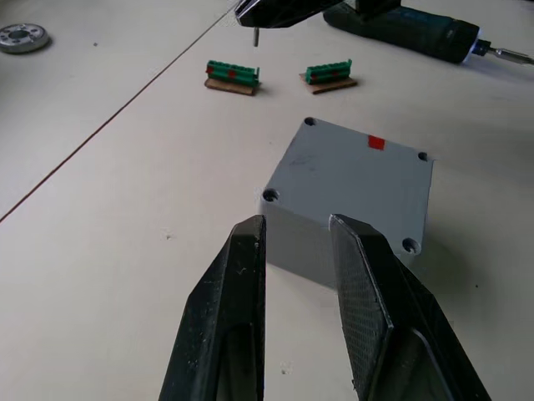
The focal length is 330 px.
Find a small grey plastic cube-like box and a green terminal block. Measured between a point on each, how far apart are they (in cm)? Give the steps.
Small grey plastic cube-like box: at (338, 170), depth ≈ 17.2 cm
Green terminal block: at (221, 71), depth ≈ 29.7 cm
Offset in the image plane ≈ 12.8 cm
Depth offset = 29.7 - 17.2 = 12.5 cm
Distance = sqrt(offset in the image plane^2 + depth offset^2) = sqrt(12.8^2 + 12.5^2) = 17.9 cm
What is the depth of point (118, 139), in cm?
25.6
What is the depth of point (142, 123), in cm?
26.9
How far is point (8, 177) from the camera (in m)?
0.228
